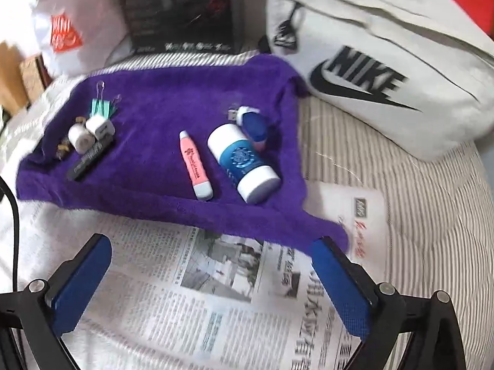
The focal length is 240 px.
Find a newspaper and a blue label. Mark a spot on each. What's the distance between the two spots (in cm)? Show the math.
Newspaper: pixel (193, 317), depth ~ 16.3 cm
Blue label: pixel (238, 159), depth ~ 20.3 cm
Offset across the image ~ 13.3 cm
Depth offset = 20.3 - 16.3 = 4.0 cm
Distance = sqrt(offset across the image**2 + depth offset**2) = sqrt(13.3**2 + 4.0**2) = 13.9 cm
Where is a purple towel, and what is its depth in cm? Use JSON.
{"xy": [140, 180], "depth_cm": 24.3}
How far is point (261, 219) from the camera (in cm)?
17.1
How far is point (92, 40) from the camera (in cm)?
35.6
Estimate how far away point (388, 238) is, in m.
0.174
